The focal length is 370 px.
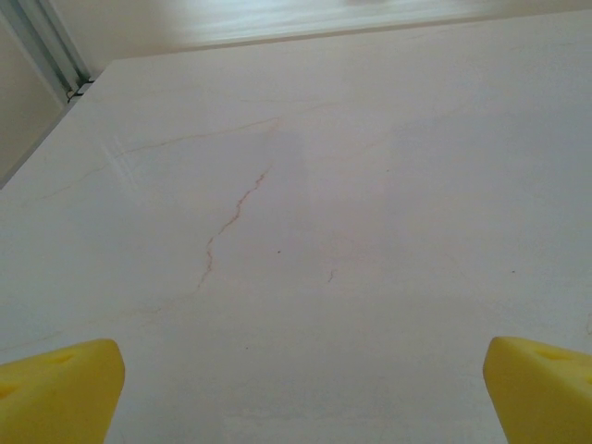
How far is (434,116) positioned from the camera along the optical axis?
271 mm

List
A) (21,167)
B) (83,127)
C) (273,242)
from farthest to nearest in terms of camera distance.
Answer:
(83,127) > (21,167) > (273,242)

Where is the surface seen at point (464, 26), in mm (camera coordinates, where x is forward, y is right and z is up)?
(366, 171, 199)

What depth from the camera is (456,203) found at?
8.28 inches

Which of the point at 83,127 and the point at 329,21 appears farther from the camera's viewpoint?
the point at 329,21

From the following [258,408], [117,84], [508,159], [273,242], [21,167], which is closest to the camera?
[258,408]

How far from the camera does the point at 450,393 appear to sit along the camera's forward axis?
0.473 ft

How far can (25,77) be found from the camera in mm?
399

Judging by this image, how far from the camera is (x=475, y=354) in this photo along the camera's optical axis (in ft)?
0.501

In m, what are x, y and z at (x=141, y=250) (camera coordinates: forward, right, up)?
(0.216, -0.093, -0.017)

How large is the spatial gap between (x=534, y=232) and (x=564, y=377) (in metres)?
0.144

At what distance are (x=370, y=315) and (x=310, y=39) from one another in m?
0.328

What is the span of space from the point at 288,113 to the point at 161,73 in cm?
17.3

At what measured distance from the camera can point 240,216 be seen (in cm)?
22.5

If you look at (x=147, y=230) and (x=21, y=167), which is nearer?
(x=147, y=230)

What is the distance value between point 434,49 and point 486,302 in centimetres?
26.9

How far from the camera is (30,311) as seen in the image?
7.72 inches

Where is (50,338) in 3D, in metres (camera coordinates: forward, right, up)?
(0.183, -0.125, -0.059)

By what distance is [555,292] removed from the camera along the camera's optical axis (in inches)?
6.56

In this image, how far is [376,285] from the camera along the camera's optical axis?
7.13 inches

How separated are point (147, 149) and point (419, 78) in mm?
234

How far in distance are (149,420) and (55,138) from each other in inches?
10.80

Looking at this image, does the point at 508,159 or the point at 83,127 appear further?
the point at 83,127
